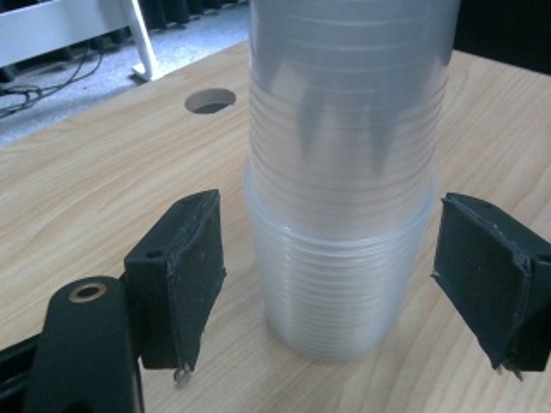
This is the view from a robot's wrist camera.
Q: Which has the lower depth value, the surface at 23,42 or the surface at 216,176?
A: The surface at 216,176
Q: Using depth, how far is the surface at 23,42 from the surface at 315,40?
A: About 163.5 cm
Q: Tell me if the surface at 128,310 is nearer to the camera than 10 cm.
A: Yes
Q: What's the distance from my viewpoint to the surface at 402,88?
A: About 9.3 cm
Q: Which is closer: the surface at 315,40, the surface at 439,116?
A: The surface at 315,40
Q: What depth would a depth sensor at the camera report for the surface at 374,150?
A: About 10.1 cm
